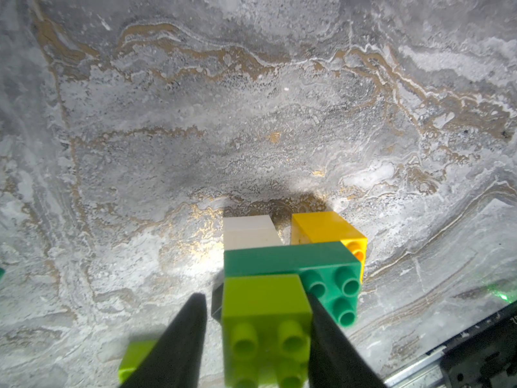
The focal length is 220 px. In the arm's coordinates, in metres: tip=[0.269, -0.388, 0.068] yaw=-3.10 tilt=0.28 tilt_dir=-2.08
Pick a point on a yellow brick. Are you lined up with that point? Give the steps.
Yellow brick: pixel (321, 227)
Going straight down, the gripper lands at: (253, 308)
Gap right in the picture ~ 0.047 m
Gap up in the picture ~ 0.018 m
Picture right, in the arm's axes = (cos(yaw), sin(yaw)) = (cos(-3.10), sin(-3.10)) = (-0.999, -0.042)
Picture up, in the arm's axes = (-sin(yaw), cos(yaw)) = (0.042, -0.999)
Move = gap right * picture right + gap up * picture up = 0.047 * (-0.999, -0.042) + 0.018 * (0.042, -0.999) = (-0.046, -0.020) m
Target = tip + move = (0.269, -0.388) + (-0.046, -0.020) = (0.223, -0.408) m
Length of the move = sqrt((-0.046)**2 + (-0.020)**2) = 0.050 m
Lined up (within 0.02 m)? 0.050 >= 0.02, so no
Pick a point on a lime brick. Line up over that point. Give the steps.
Lime brick: pixel (267, 310)
Going straight down, the gripper lands at: (253, 308)
Gap right in the picture ~ 0.002 m
Gap up in the picture ~ 0.019 m
Picture right, in the arm's axes = (cos(yaw), sin(yaw)) = (cos(-3.10), sin(-3.10)) = (-0.999, -0.042)
Picture up, in the arm's axes = (-sin(yaw), cos(yaw)) = (0.042, -0.999)
Move = gap right * picture right + gap up * picture up = 0.002 * (-0.999, -0.042) + 0.019 * (0.042, -0.999) = (-0.001, -0.019) m
Target = tip + move = (0.269, -0.388) + (-0.001, -0.019) = (0.268, -0.407) m
Length of the move = sqrt((-0.001)**2 + (-0.019)**2) = 0.019 m
Lined up before moving (within 0.02 m)? 0.019 < 0.02, so yes
